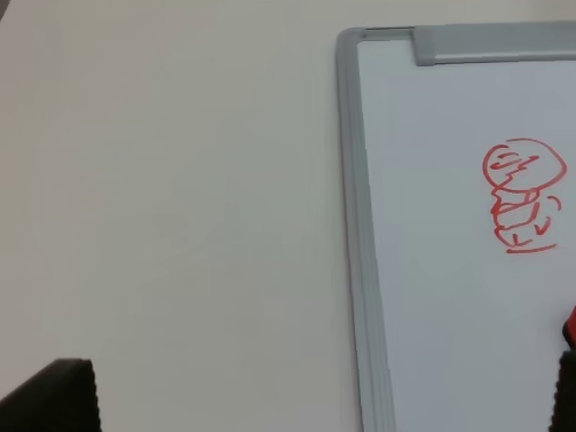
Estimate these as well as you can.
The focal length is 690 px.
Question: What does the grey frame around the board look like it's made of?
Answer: Probably plastic

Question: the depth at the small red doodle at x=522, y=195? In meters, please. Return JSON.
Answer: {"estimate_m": 0.470}

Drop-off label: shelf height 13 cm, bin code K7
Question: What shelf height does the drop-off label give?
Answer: The label gives a shelf height of 13 cm.

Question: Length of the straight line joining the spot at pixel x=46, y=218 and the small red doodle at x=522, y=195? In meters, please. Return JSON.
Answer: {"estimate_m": 0.323}

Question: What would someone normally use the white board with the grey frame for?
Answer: Writing and drawing with markers

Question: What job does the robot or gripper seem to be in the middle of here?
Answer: It seems to be working at a marked whiteboard, perhaps to wipe it clean or draw on it.

